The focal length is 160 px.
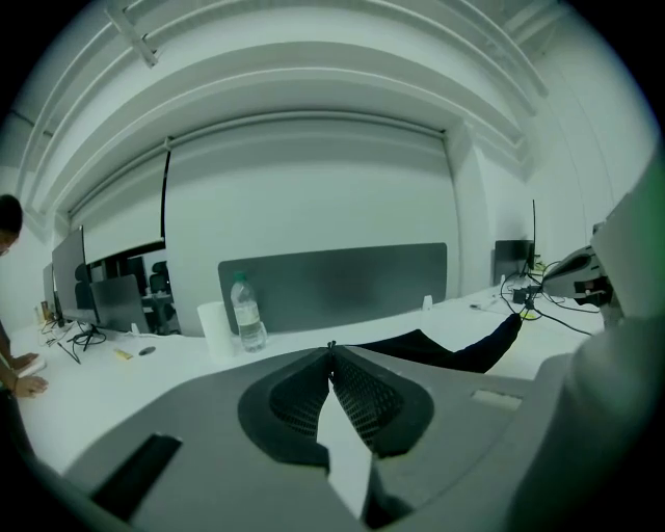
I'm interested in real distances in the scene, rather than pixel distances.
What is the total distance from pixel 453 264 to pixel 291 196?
101.9 centimetres

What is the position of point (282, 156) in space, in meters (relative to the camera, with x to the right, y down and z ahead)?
(-0.243, -0.539, 0.649)

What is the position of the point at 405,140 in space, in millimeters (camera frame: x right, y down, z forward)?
(435, -754, 733)

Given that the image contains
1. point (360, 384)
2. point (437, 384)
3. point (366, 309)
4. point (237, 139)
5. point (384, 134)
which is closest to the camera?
point (437, 384)

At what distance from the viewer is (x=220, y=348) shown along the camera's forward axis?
32.9cm

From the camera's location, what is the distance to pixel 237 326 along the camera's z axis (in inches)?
16.89

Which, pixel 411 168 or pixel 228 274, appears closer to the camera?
pixel 228 274

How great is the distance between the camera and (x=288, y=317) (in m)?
0.459

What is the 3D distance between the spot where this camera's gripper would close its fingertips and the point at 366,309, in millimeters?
410

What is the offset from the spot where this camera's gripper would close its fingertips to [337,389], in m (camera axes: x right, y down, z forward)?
(-0.005, 0.034, -0.013)

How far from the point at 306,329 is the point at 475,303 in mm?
670

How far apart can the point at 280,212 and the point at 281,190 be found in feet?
0.345

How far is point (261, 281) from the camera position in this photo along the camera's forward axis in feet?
1.419

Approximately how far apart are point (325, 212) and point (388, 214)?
318mm

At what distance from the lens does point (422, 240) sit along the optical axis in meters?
0.799

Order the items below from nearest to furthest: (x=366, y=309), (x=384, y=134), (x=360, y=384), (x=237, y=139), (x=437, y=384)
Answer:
(x=437, y=384)
(x=360, y=384)
(x=366, y=309)
(x=237, y=139)
(x=384, y=134)

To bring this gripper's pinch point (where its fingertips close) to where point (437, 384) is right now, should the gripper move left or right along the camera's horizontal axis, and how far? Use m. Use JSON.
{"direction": "right", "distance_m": 0.038}

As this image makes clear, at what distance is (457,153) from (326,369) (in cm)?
129.4

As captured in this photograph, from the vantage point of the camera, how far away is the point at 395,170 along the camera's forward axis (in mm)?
740

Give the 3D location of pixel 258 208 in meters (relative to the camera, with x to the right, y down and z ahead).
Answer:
(-0.340, -0.273, 0.658)

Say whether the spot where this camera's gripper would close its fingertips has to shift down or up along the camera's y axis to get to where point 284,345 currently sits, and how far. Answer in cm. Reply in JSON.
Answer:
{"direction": "down", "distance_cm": 16.9}

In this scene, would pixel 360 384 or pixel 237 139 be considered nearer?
pixel 360 384

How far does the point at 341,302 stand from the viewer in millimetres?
480

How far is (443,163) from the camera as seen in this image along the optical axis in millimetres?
784

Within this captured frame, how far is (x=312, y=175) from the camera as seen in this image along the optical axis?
0.681 metres

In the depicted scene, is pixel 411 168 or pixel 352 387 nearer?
pixel 352 387

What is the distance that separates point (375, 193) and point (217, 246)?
81.1 centimetres
